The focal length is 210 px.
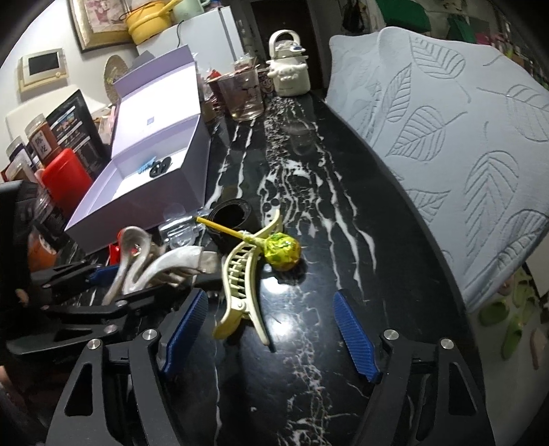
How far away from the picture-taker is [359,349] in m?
0.07

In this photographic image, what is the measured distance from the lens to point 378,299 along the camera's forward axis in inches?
5.00

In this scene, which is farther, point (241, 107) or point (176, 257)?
point (241, 107)

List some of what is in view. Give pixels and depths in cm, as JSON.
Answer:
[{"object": "green-wrapped lollipop", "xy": [281, 252], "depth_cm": 14.2}]

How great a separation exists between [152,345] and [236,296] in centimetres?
7.1

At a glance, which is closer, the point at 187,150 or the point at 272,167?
the point at 187,150

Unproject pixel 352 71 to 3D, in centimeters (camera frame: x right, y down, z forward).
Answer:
(29.2, -57.9, 54.2)

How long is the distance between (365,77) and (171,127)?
0.59m

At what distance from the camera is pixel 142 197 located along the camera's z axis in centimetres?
20.2

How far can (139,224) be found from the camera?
0.739ft

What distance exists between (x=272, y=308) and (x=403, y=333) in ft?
0.30

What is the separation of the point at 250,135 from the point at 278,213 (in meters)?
0.24

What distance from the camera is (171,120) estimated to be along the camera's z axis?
1.110ft

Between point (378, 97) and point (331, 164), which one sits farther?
point (378, 97)

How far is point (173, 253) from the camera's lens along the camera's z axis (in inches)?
5.37

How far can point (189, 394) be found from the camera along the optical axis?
108 millimetres

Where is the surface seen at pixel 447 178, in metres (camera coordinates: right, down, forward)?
(0.257, -0.081, 0.218)

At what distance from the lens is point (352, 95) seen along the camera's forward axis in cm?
56.9
